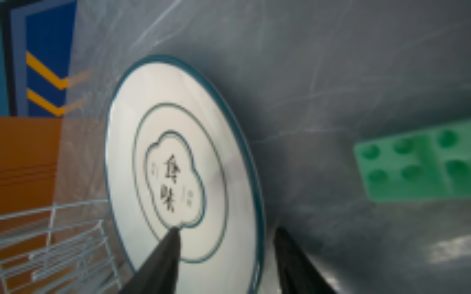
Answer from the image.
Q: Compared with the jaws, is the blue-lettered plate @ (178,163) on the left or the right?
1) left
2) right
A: 1)
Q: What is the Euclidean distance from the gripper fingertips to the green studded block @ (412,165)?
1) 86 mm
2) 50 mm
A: 1)
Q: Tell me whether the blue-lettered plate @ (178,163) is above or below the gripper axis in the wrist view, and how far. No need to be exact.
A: 10 mm up
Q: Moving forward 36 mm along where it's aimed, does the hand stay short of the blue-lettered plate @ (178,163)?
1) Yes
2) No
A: 1)
